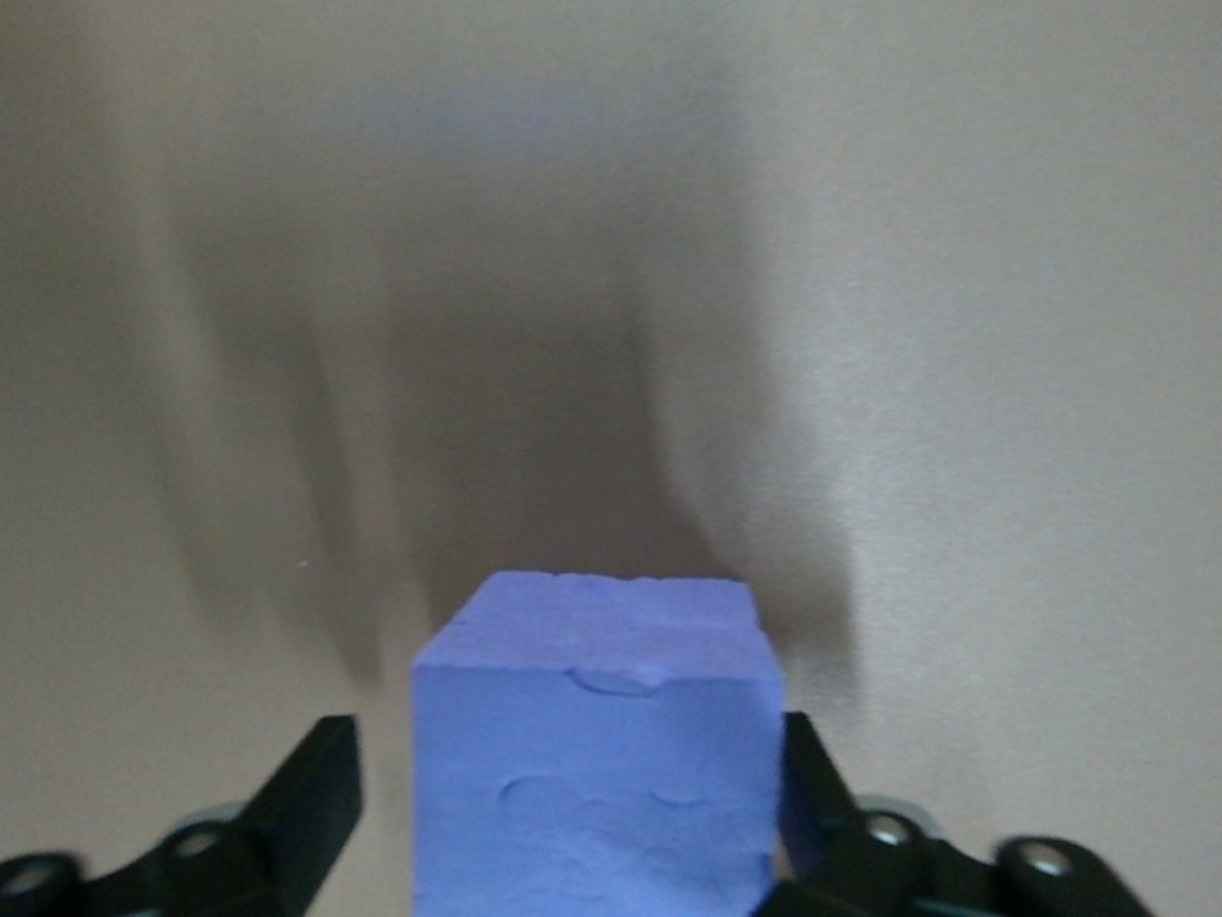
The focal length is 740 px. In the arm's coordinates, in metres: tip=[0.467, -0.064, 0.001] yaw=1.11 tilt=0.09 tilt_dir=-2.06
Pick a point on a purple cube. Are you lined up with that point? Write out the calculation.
Purple cube: at (596, 746)
Where the gripper would land: (566, 730)
Gap right in the image ≈ 0.012 m
Gap up in the image ≈ 0.023 m (measured parallel to the ground, though from here the point appears below the landing spot)
Image right, in the arm's axes = (cos(yaw), sin(yaw)) = (cos(1.11), sin(1.11)) = (0.445, 0.896)
Image up, in the arm's axes = (-sin(yaw), cos(yaw)) = (-0.896, 0.445)
Move = gap right * image right + gap up * image up = 0.012 * (0.445, 0.896) + 0.023 * (-0.896, 0.445) = (-0.015, 0.021) m
New position = tip + move = (0.467, -0.064) + (-0.015, 0.021) = (0.452, -0.043) m
Distance to move = sqrt((-0.015)^2 + 0.021^2) = 0.026 m
Lined up (within 0.02 m)? 0.026 >= 0.02, so no
